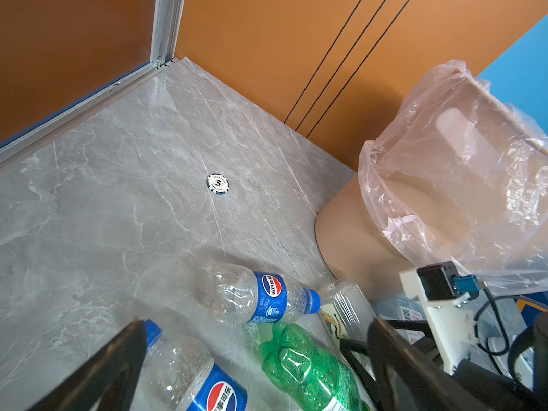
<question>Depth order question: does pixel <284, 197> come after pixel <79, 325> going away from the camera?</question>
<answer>Yes.</answer>
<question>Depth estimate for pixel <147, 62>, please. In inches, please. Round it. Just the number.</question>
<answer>21</answer>
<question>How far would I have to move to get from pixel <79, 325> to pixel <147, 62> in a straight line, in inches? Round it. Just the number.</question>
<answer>22</answer>
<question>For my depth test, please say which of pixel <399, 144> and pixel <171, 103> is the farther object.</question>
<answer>pixel <171, 103></answer>
